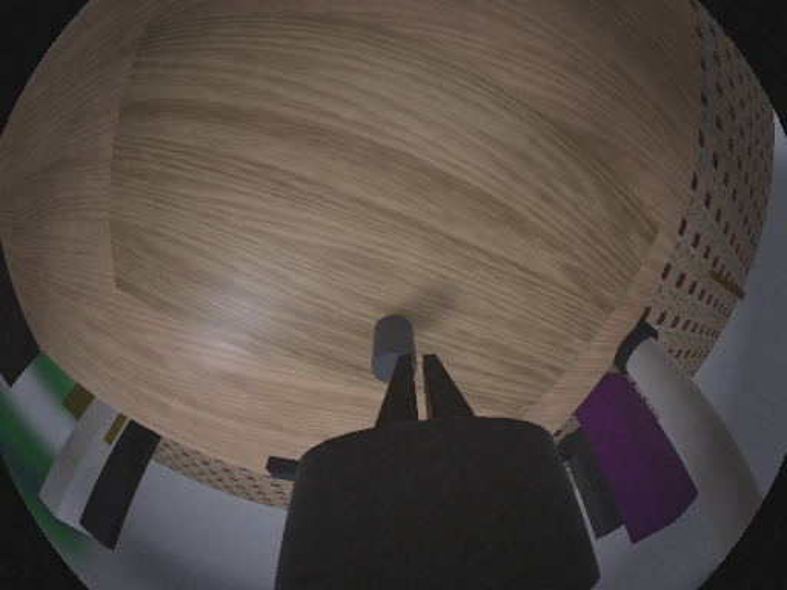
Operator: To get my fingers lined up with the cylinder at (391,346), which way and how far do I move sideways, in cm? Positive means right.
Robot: -1.3
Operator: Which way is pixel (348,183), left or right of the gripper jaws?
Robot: left
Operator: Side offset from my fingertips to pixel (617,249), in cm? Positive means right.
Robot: +23.6
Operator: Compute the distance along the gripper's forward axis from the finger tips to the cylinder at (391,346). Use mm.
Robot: 68
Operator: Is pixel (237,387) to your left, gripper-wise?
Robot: Yes
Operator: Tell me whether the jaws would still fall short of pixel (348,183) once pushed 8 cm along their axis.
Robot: Yes
